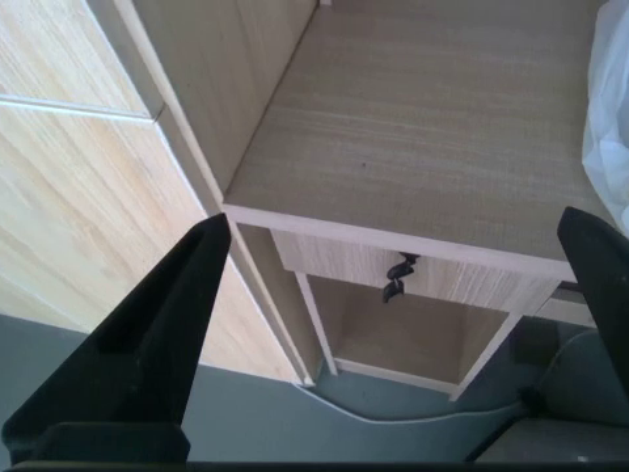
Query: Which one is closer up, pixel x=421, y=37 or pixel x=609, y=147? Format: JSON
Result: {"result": "pixel x=609, y=147"}
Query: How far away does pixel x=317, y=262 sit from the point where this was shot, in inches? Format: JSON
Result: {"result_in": 18.6}
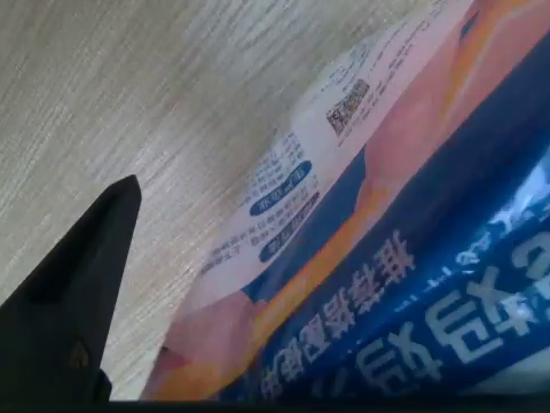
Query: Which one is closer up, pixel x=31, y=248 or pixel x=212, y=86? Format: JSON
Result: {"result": "pixel x=212, y=86"}
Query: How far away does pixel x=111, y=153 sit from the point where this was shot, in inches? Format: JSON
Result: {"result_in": 7.8}
